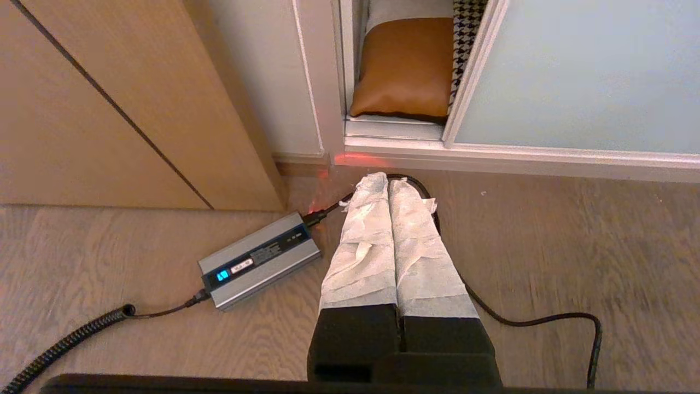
> I need to know which of the spot at (209, 126) and the spot at (36, 237) is farther from the camera.
The spot at (36, 237).
> Compute the depth of the spot at (55, 274) in camera coordinates. I need it in millimeters.
755 millimeters or so.
> Find the depth of the power brick at (259, 260). I need it in millimeters.
701 millimeters from the camera.
> Estimate the camera's range to the spot at (217, 237). I need it in millimeters.
Approximately 781 millimeters.
